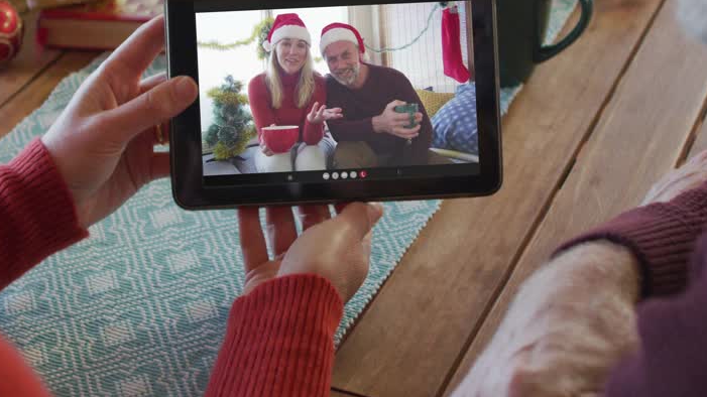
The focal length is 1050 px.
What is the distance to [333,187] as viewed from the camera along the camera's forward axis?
905mm

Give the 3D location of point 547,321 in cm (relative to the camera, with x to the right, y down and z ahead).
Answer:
(14, 9, 76)

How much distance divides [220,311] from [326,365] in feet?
0.52

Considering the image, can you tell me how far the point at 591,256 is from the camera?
795 mm

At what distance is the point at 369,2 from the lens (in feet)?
2.94

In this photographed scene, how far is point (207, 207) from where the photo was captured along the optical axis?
0.92 metres

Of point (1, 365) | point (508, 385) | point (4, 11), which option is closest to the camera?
point (1, 365)

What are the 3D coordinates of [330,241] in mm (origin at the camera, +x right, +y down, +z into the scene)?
(-19, 35, 871)

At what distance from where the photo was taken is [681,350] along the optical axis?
21.7 inches

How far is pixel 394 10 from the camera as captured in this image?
896 mm

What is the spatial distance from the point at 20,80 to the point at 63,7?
0.11 meters

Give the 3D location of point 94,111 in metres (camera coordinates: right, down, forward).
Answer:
(-0.24, -0.08, 0.97)

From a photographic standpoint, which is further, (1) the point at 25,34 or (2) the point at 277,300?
(1) the point at 25,34

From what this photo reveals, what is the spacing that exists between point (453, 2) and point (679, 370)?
443 millimetres

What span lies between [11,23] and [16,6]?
13 centimetres

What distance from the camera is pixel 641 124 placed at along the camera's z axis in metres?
1.10

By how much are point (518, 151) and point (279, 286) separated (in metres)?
0.35

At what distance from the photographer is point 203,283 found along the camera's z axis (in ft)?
3.08

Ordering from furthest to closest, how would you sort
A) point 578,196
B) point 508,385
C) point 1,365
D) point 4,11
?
point 4,11
point 578,196
point 508,385
point 1,365

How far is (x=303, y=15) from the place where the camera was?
890 millimetres

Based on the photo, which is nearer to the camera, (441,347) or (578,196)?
(441,347)

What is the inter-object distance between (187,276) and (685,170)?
17.7 inches

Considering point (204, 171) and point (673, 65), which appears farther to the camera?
point (673, 65)
